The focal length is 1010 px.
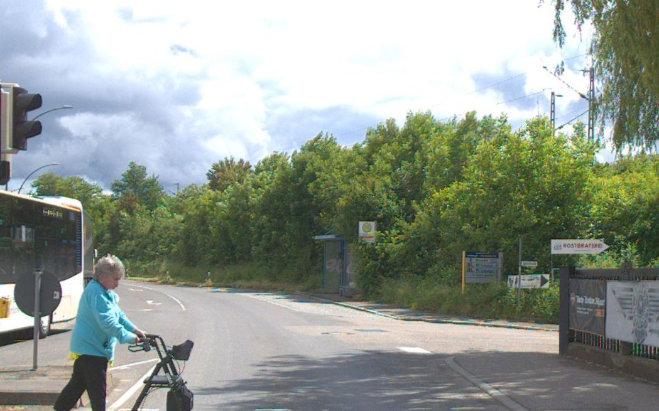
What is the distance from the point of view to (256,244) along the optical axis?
242 feet

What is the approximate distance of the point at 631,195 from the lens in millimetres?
37778

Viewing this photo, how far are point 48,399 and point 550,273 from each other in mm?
26791

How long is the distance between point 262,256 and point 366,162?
75.6 ft

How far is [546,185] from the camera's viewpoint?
35237 mm

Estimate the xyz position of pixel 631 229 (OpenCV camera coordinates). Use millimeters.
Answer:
(11053, 841, 36848)

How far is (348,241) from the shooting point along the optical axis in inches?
1864

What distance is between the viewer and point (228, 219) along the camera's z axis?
79.9 meters

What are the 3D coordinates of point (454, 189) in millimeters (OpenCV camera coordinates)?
(4570, -550, 36927)

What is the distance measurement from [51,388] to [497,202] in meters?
27.9

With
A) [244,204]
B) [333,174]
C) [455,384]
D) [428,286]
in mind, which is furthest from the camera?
[244,204]

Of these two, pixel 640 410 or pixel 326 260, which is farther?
pixel 326 260

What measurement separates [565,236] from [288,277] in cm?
3181

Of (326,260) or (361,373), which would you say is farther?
(326,260)

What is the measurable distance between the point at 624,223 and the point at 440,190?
775 centimetres

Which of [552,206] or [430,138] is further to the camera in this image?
[430,138]

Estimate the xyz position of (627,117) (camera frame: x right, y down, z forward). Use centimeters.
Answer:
(563, -159, 1917)

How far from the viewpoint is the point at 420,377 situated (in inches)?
534

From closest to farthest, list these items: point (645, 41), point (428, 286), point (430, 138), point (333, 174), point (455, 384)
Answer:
point (455, 384), point (645, 41), point (428, 286), point (430, 138), point (333, 174)

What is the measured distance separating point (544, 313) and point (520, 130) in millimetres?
6164

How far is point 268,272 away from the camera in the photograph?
222 feet

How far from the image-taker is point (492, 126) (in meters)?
41.4

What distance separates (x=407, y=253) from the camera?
43.2 metres
